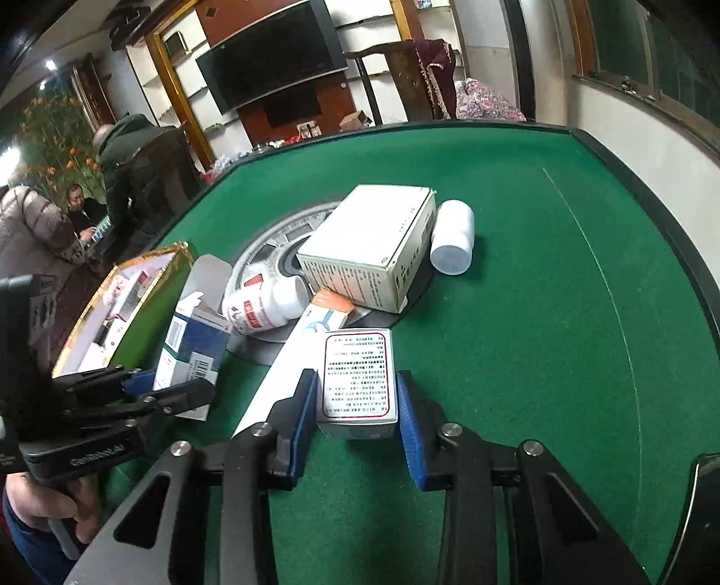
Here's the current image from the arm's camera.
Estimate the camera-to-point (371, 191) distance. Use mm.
212 mm
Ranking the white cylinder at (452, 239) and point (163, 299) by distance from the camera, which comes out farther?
point (163, 299)
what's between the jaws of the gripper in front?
a small white box with a red outline and printed text on it.
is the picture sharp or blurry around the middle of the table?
fairly sharp
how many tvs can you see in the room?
there's one, up on the far wall.
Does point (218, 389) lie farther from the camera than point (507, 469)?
yes
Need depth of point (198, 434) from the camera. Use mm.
157 mm
